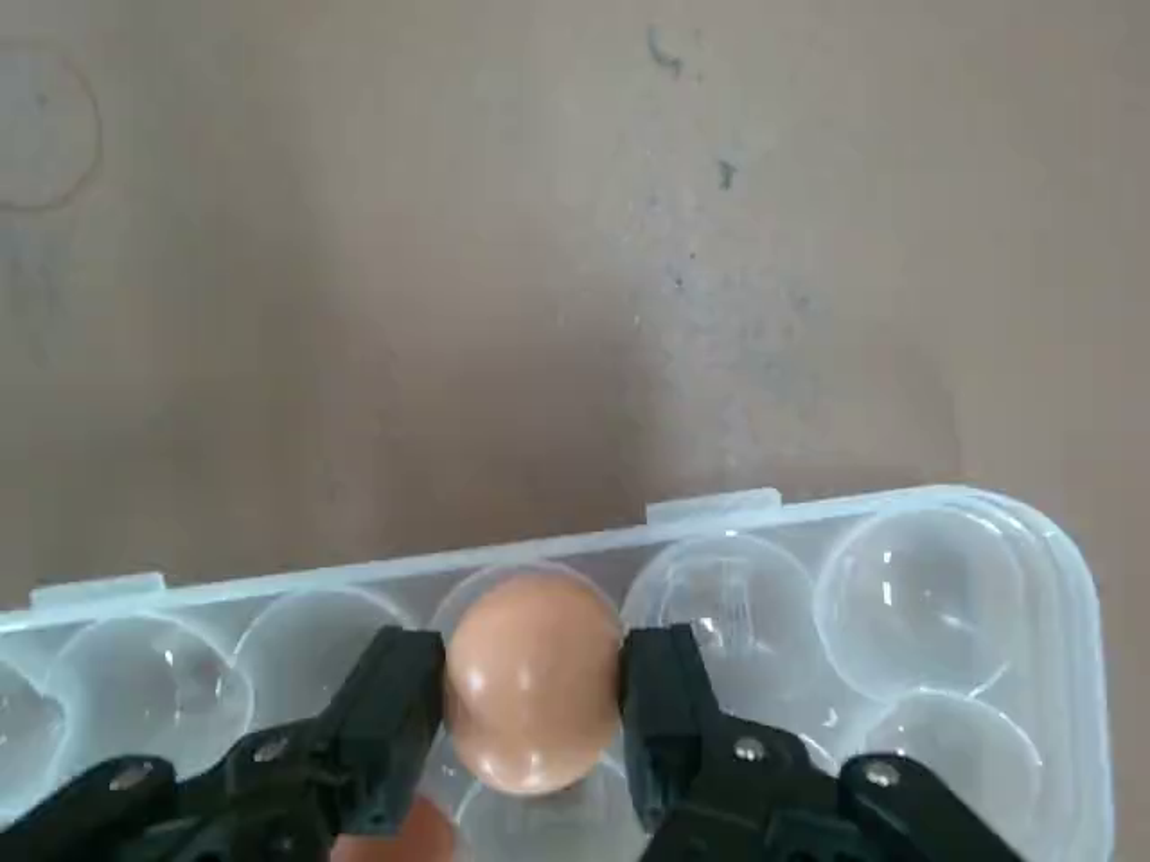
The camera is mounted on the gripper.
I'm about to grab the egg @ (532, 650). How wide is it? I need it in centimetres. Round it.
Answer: 3 cm
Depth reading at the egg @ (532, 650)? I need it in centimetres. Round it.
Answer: 12 cm
